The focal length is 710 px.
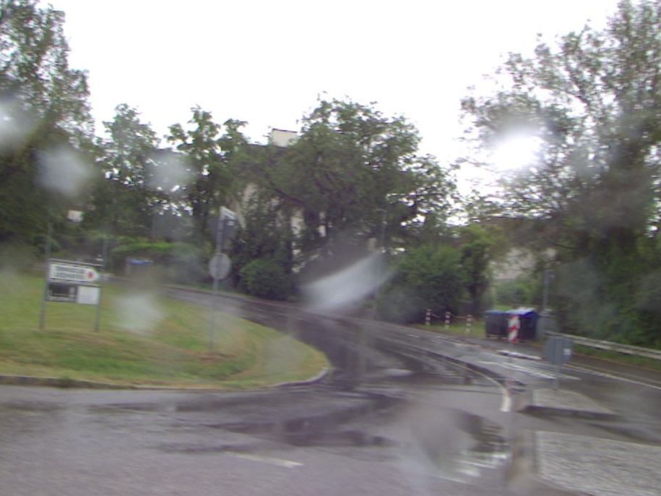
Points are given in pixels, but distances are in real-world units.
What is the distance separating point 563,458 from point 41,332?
10546 mm

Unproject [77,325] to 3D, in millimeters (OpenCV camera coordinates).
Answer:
(-5982, 1769, 16584)

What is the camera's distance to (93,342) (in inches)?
563

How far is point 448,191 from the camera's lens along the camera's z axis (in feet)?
159

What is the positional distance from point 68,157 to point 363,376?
32.2 m

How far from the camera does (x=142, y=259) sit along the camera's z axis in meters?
60.7

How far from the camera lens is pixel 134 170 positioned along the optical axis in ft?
212

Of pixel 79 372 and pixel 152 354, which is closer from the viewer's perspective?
pixel 79 372

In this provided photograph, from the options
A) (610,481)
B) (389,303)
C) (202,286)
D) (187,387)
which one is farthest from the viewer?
(202,286)

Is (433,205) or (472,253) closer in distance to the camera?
(472,253)

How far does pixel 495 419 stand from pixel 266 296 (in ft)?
128

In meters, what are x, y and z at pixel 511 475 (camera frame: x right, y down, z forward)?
(1.78, 2.15, 6.89)

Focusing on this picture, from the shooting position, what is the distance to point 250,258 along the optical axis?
5934 cm

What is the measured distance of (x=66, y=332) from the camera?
14.5m

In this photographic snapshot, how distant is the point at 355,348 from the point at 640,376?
9.07 metres

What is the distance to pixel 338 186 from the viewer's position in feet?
177

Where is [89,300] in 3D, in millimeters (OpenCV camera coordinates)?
(-5234, 1091, 15316)

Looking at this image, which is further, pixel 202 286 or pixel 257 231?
pixel 202 286

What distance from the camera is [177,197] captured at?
67.8 meters

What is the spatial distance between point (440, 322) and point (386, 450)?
3401cm

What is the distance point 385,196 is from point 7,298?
33412mm

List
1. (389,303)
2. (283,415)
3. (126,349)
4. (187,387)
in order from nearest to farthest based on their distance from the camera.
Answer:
(283,415)
(187,387)
(126,349)
(389,303)

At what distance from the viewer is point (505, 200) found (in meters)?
29.2
